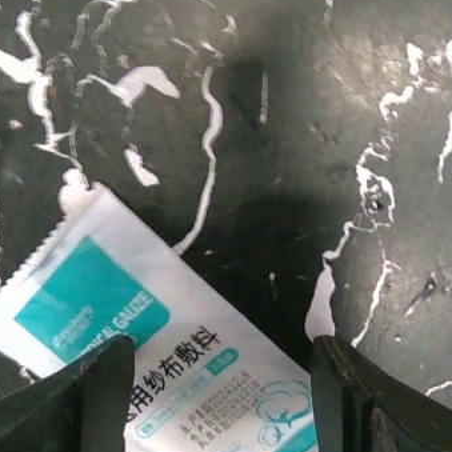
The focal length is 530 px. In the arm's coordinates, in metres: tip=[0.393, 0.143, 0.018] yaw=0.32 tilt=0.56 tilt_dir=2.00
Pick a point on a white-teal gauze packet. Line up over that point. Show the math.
White-teal gauze packet: at (220, 419)
Where the gripper would land: (221, 343)
Error right in the picture: about 0.000 m
Error up in the picture: about -0.025 m
Picture right, in the arm's axes = (cos(yaw), sin(yaw)) = (cos(0.32), sin(0.32)) = (0.949, 0.315)
Picture up, in the arm's axes = (-sin(yaw), cos(yaw)) = (-0.315, 0.949)
Move = error right * picture right + error up * picture up = 0.000 * (0.949, 0.315) + (-0.025) * (-0.315, 0.949) = (0.008, -0.024) m
Target = tip + move = (0.393, 0.143) + (0.008, -0.024) = (0.401, 0.119) m
Distance to move = sqrt(0.008^2 + (-0.024)^2) = 0.025 m
Lined up to begin with (within 0.02 m)? 0.025 >= 0.02, so no
